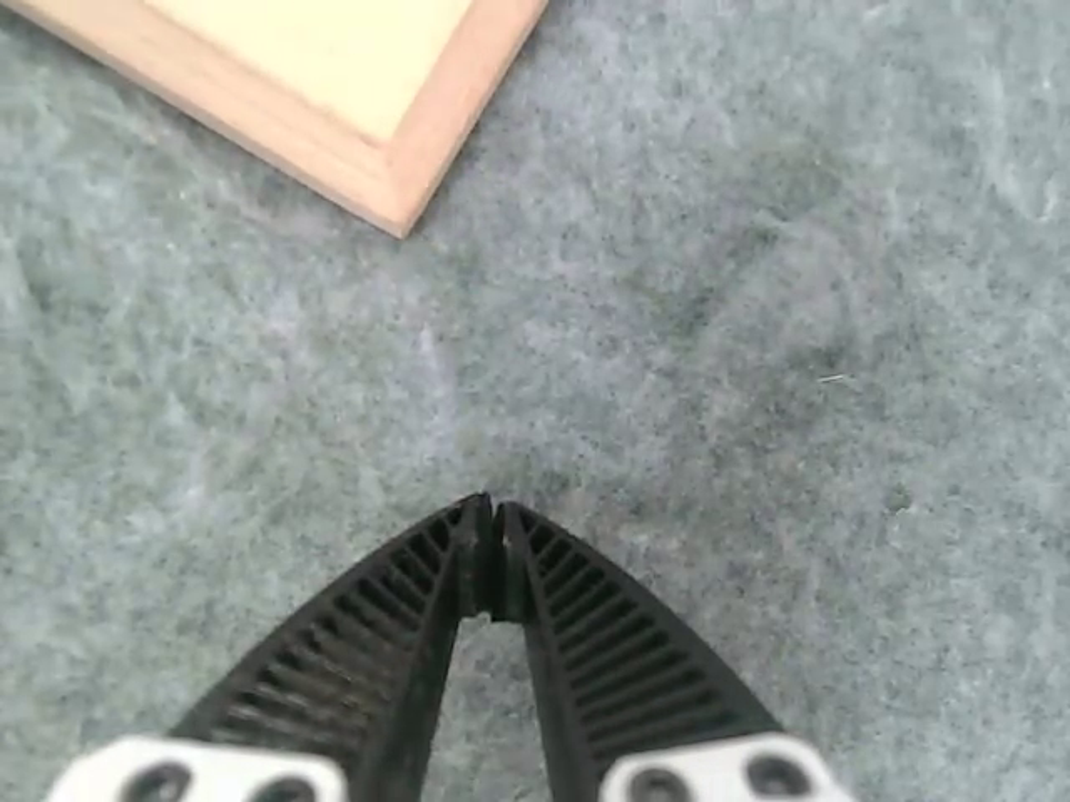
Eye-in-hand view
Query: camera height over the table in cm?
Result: 13.3 cm
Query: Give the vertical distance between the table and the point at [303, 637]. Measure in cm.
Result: 3.7 cm
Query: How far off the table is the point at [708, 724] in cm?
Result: 5.7 cm
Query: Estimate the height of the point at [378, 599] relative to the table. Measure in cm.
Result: 3.0 cm
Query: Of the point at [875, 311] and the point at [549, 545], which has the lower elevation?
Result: the point at [875, 311]
